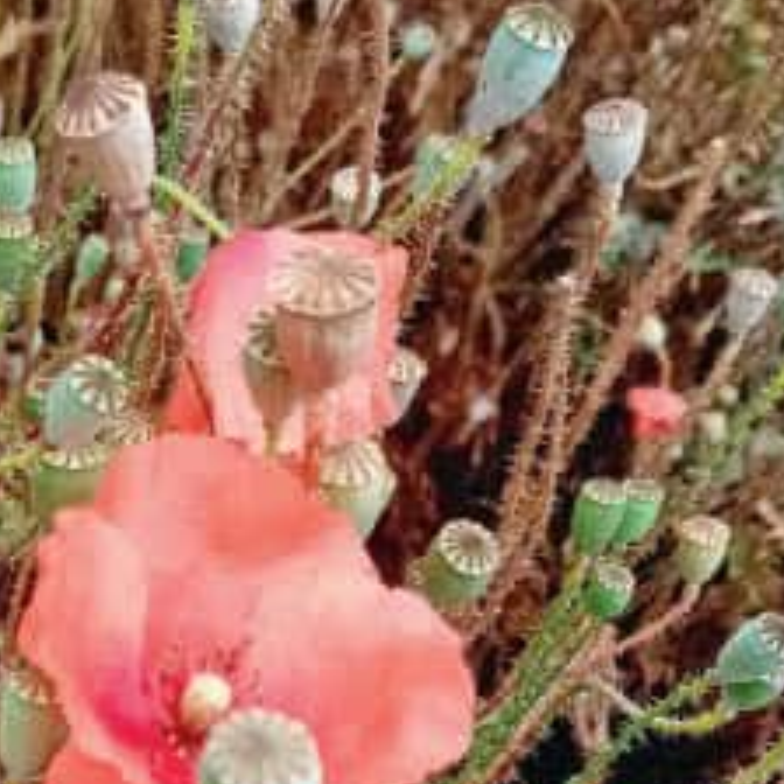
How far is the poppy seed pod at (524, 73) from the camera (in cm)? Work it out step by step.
Endpoints: (541, 6), (486, 141)
Actual size ≈ 2.2 cm
Size in pixels = √((541 − 486)² + (141 − 6)²) = 146 px
Focal length ≈ 2170 px
Distance from the camera = focal length × actual size / size in pixels = 2170 × 2.2 / 146 = 32.7 cm
